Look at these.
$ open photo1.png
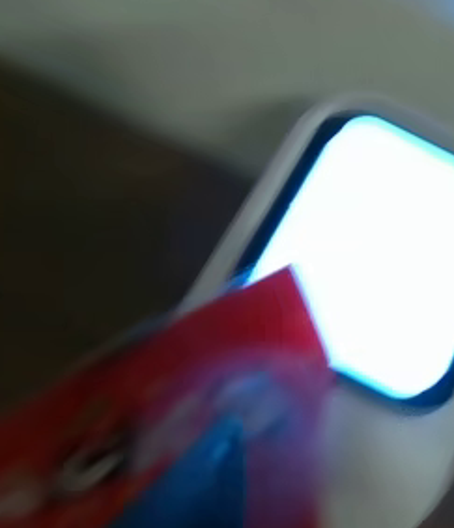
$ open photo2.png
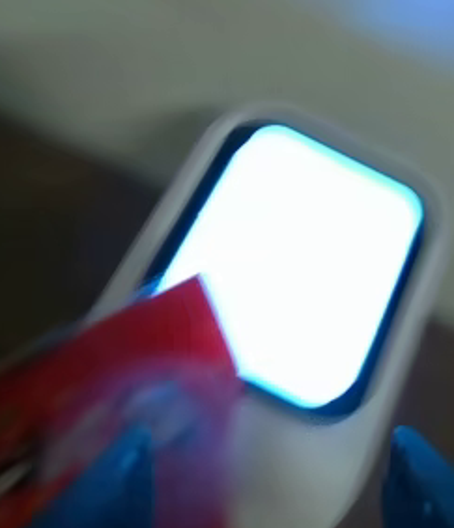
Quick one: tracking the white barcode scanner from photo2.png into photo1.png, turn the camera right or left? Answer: Right
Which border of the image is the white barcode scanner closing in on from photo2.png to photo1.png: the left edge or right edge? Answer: Right edge
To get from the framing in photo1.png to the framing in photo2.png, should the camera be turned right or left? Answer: Right
